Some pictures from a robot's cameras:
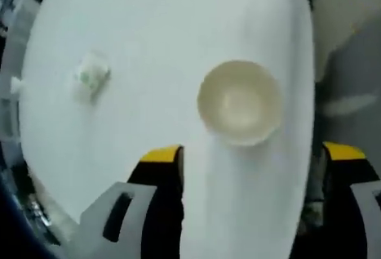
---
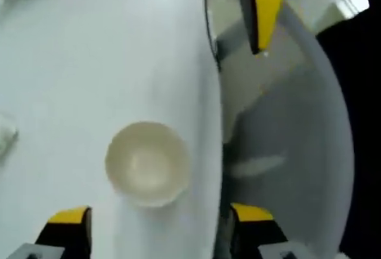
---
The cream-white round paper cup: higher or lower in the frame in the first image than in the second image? higher
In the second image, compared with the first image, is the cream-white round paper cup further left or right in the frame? left
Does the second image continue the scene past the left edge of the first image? no
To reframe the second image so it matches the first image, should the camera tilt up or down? down
